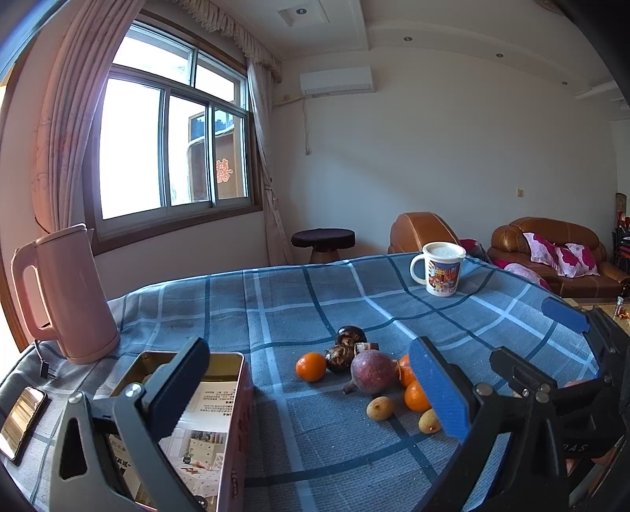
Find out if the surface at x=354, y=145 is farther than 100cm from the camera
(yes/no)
Yes
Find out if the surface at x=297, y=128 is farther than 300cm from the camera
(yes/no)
No
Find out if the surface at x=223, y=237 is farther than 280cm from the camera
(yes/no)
No
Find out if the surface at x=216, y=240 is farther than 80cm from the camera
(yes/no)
Yes
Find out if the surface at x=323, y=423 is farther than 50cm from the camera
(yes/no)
No
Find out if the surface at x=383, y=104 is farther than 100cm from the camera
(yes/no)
Yes
